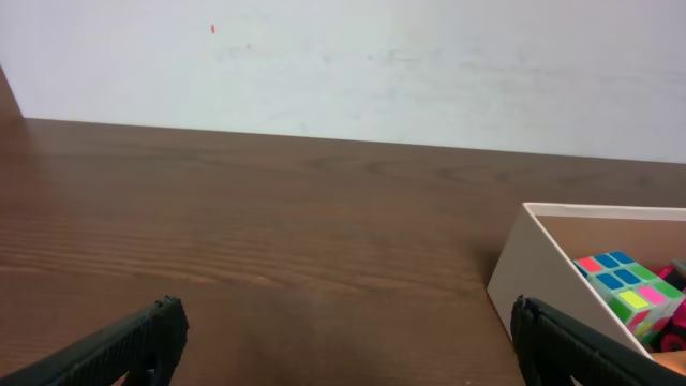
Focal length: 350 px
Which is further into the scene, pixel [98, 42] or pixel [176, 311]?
Pixel [98, 42] is deeper.
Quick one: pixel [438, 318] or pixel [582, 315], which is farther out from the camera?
The farther one is pixel [438, 318].
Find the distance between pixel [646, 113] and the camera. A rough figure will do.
I'd say 23 inches.
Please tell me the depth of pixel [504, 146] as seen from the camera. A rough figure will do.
24 inches, roughly.
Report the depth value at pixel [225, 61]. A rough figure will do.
Around 21 inches.
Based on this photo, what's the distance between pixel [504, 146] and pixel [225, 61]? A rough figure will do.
It's about 19 inches.
